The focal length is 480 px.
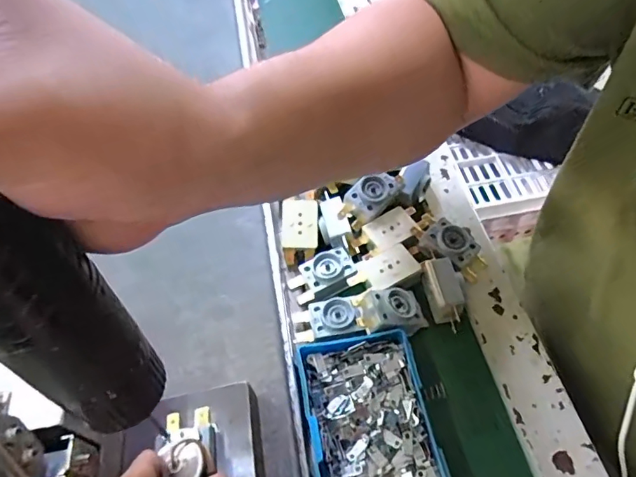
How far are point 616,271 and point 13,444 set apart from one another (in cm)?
32.2

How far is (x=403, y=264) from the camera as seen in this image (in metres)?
0.337

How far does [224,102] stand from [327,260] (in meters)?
0.212

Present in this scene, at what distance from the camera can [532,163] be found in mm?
679

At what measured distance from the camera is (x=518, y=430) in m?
0.283

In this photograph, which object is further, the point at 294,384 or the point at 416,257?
the point at 416,257

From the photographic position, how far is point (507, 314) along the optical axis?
0.328 meters

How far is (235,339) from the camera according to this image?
1.001 ft

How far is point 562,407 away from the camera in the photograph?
288mm

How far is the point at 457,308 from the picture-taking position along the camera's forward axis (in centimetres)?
31.5

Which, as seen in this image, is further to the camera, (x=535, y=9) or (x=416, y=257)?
(x=416, y=257)

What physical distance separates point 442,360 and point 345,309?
0.249 ft

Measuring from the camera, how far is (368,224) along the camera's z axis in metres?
0.358

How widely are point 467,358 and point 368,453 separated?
10.1 centimetres

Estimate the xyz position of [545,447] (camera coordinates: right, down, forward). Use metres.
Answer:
(0.134, 0.123, 0.276)

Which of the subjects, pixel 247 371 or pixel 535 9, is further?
pixel 247 371

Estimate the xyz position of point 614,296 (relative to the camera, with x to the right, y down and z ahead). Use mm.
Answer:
(184, 36, 289)

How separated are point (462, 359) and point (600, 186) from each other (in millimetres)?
143

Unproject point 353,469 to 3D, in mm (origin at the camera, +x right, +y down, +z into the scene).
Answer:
(21, 131, 271)

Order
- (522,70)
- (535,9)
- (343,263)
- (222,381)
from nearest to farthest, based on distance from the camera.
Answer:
(535,9)
(522,70)
(222,381)
(343,263)

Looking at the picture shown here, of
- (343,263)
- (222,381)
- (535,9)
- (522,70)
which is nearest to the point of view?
(535,9)

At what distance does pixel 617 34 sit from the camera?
0.787 ft

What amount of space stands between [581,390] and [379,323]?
15.3 centimetres
